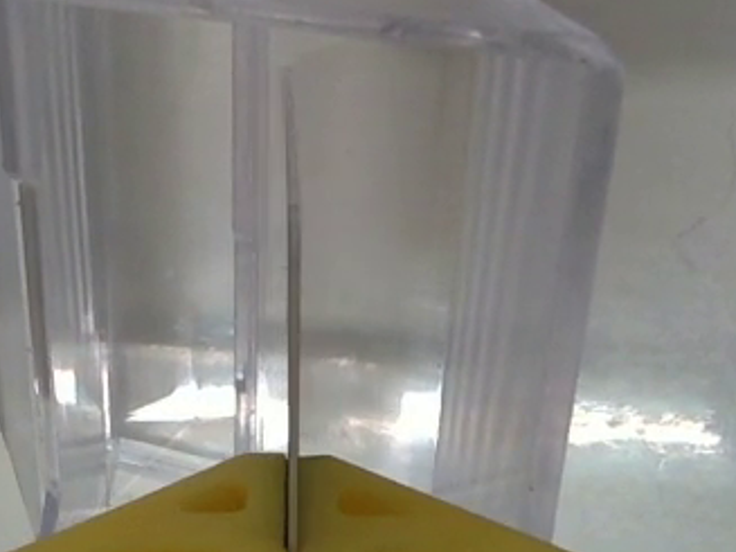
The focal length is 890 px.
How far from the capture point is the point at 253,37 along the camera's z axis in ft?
0.447

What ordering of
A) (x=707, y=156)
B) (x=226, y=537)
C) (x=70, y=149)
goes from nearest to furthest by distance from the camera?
1. (x=226, y=537)
2. (x=707, y=156)
3. (x=70, y=149)

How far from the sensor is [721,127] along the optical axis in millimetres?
128

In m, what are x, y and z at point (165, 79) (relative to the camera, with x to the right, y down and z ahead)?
(-0.034, -0.033, 0.143)

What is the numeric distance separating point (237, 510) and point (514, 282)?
0.250 ft

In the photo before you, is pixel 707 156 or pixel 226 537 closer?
pixel 226 537

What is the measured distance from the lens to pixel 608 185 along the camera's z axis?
13.6 cm

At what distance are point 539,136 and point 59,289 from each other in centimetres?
9.3

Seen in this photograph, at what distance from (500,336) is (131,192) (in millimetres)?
68

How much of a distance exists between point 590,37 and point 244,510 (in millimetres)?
84

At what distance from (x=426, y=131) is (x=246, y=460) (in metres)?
0.067

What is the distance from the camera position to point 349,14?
0.126m

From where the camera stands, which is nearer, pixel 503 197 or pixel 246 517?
pixel 246 517

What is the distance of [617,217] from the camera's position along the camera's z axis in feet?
0.451

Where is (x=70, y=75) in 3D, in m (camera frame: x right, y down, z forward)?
(-0.051, -0.034, 0.146)

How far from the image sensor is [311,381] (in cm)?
15.9

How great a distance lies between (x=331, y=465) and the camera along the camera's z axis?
0.088 metres

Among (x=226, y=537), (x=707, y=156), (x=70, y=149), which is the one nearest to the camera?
(x=226, y=537)

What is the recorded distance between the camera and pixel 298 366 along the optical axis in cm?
15.9

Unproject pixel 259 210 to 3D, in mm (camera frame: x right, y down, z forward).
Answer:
(-18, -11, 149)

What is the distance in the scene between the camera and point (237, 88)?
141 millimetres
